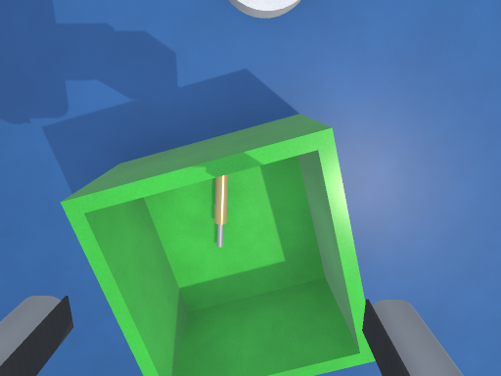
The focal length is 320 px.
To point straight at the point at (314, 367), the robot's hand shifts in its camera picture down.
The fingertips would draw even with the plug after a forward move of 12.0 cm.
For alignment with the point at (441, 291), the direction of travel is right.
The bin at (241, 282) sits 14.9 cm from the gripper's fingertips.
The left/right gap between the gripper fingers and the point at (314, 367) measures 4.2 cm to the right.
